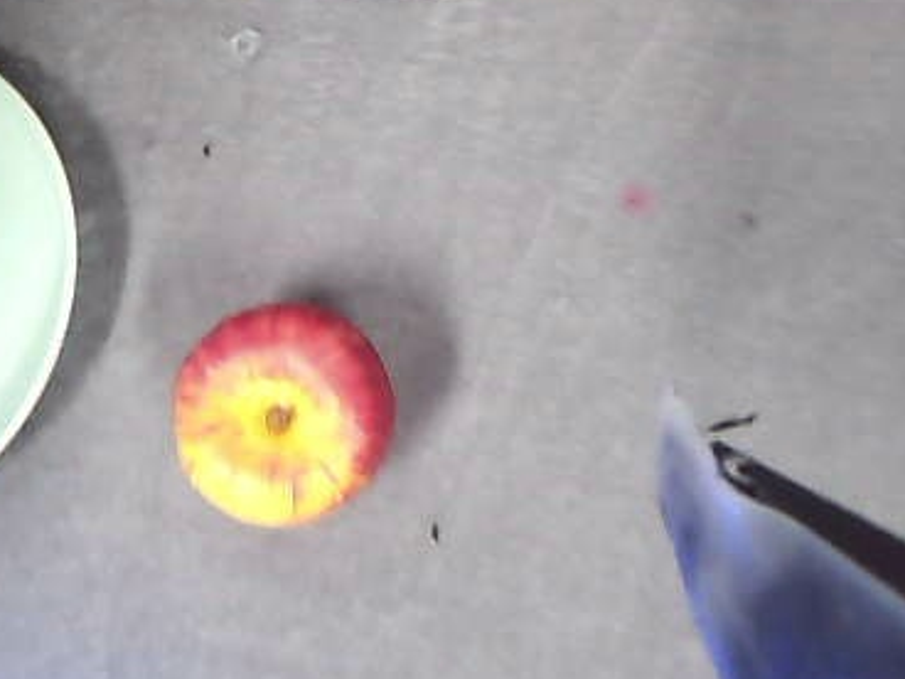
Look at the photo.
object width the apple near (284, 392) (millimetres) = 66
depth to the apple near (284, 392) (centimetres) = 33.5
